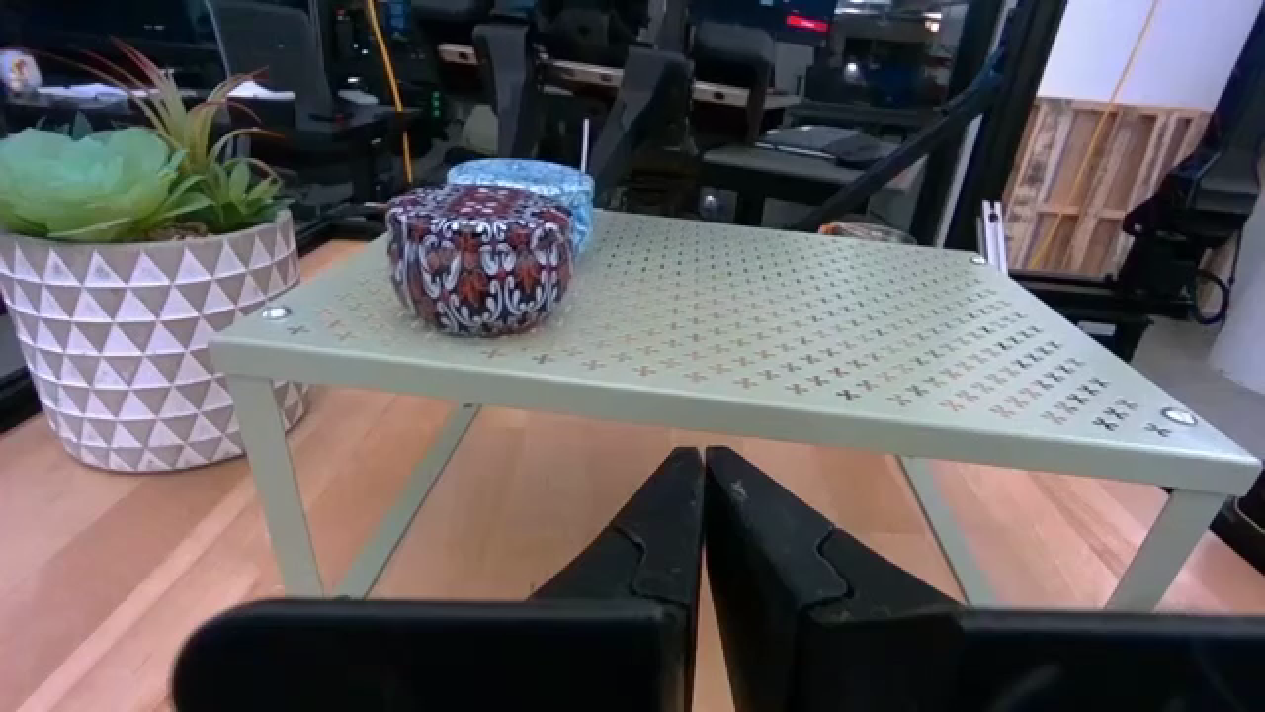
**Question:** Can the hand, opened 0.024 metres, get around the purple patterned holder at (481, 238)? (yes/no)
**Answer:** No.

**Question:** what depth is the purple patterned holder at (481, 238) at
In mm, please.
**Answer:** ~181 millimetres.

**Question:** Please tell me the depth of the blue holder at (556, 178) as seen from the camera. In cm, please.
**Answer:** ~25.5 centimetres.

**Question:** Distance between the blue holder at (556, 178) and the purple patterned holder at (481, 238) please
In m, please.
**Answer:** ~0.084 metres.

